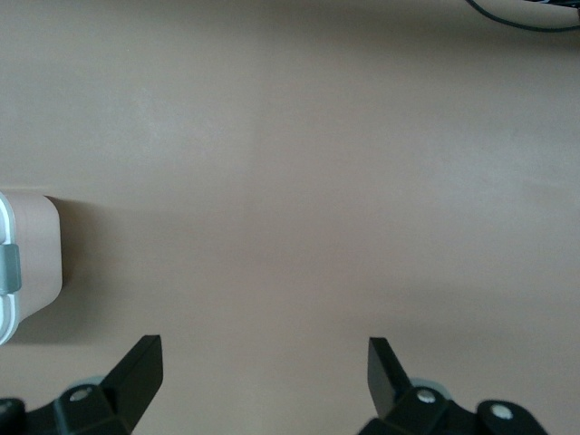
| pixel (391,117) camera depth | 0.59 m |
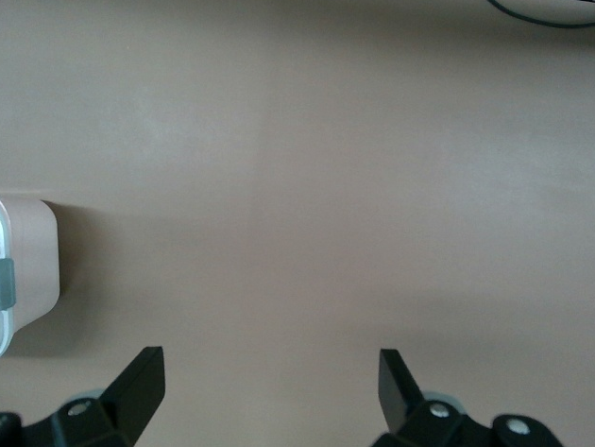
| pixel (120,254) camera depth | 0.60 m |
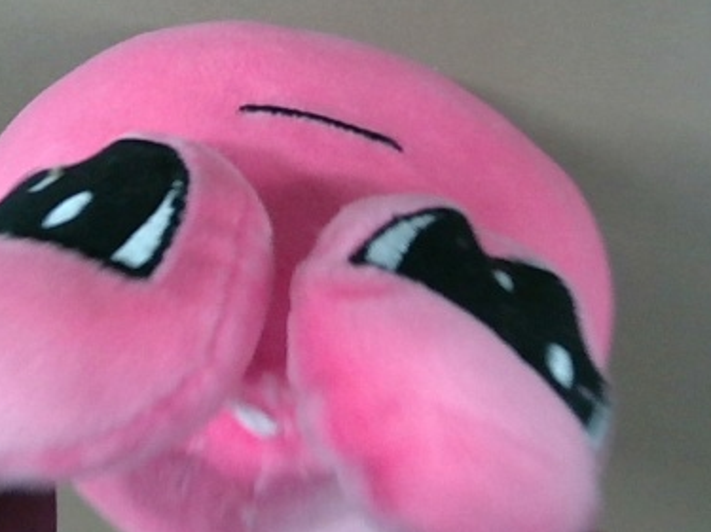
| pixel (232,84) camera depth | 0.19 m |
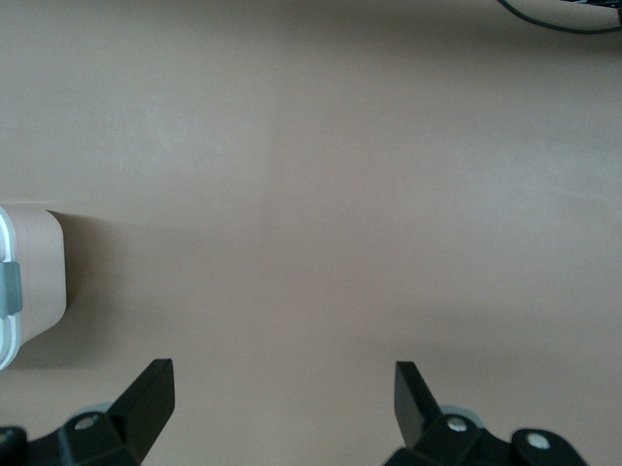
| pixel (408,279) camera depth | 0.60 m |
